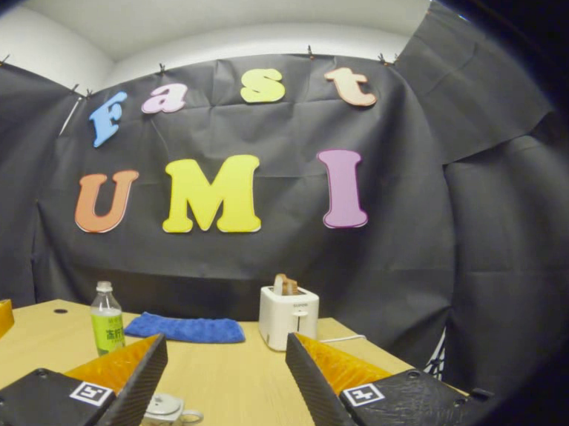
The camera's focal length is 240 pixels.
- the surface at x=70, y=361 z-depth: 230 millimetres
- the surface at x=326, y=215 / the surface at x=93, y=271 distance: 903 millimetres
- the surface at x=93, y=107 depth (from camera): 893 millimetres
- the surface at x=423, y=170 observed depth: 794 millimetres
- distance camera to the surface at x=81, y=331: 385 millimetres
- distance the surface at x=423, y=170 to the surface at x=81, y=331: 1303 millimetres
